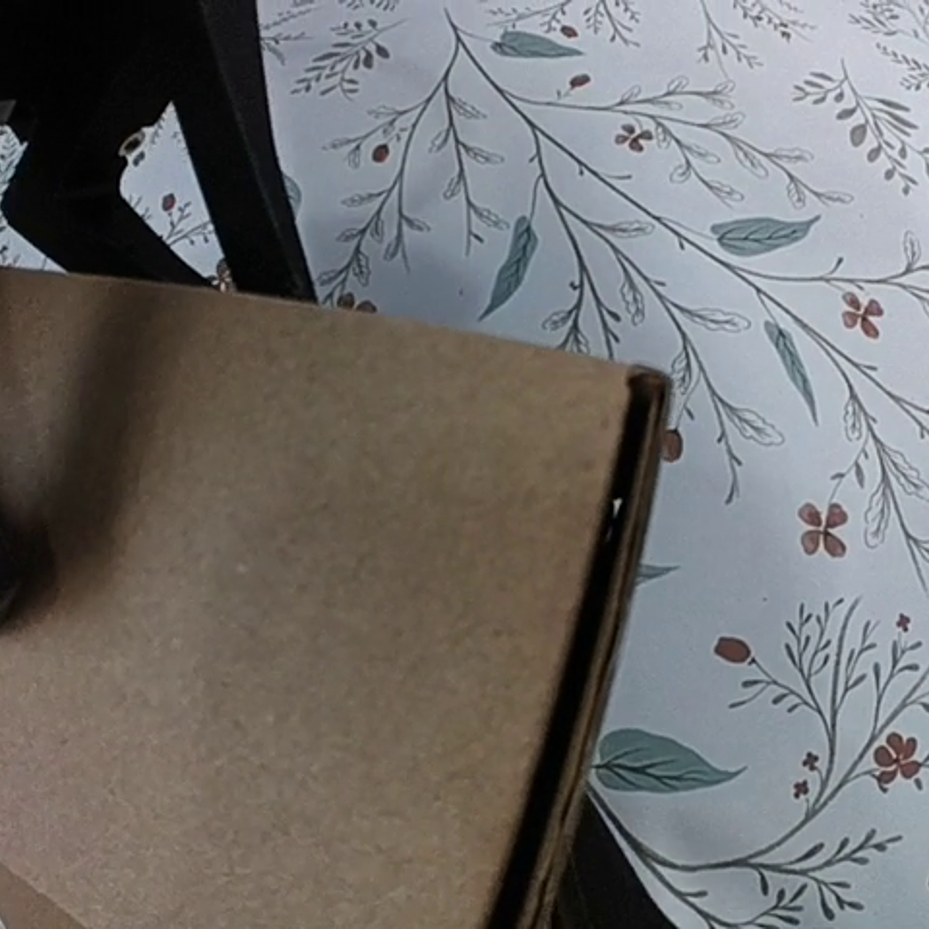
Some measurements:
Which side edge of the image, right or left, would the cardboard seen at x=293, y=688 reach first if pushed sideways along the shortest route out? left
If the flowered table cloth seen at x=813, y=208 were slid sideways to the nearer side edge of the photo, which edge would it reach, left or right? right
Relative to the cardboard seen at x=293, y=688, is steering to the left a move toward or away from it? toward
